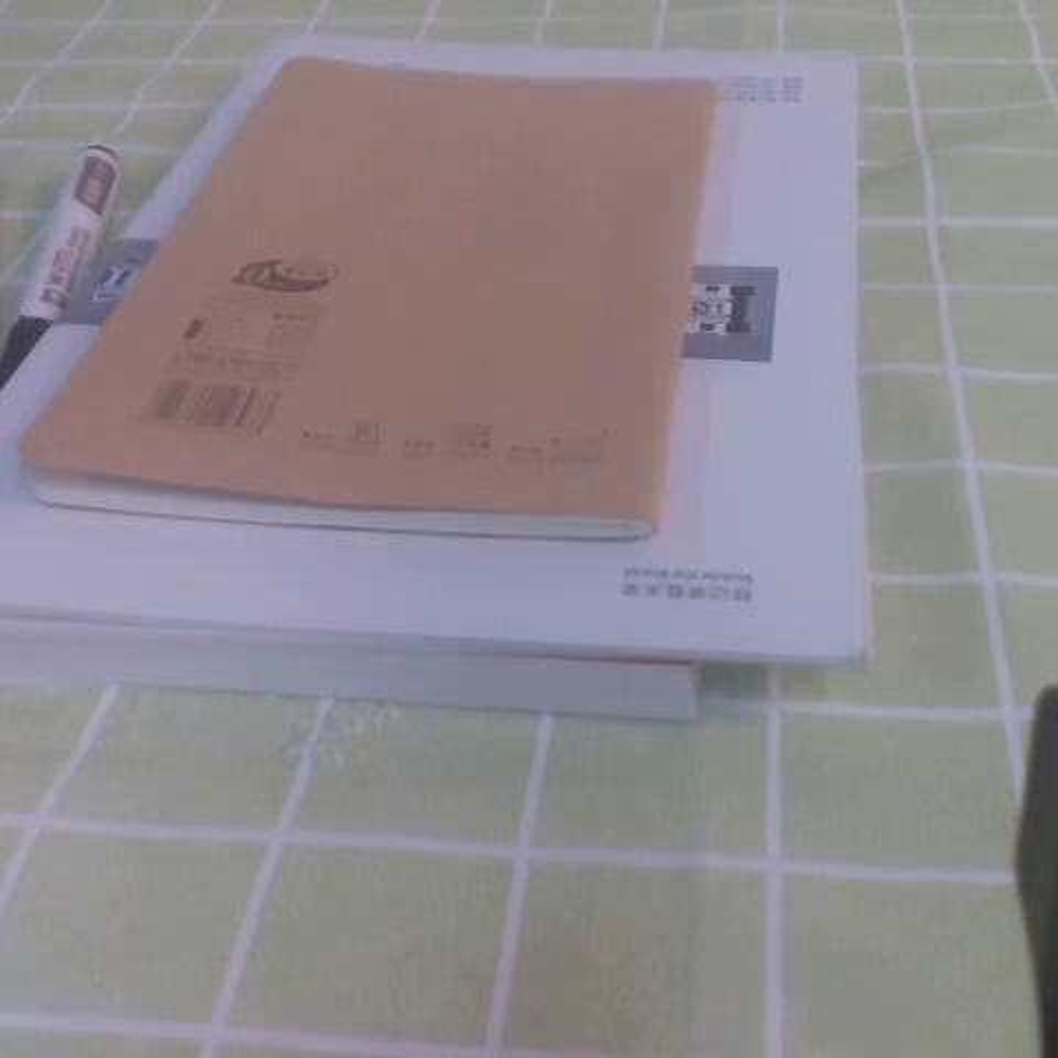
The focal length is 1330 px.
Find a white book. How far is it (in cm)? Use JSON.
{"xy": [750, 574], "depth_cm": 28.0}
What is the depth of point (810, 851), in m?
0.25
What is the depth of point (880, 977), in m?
0.23
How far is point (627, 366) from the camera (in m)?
0.32
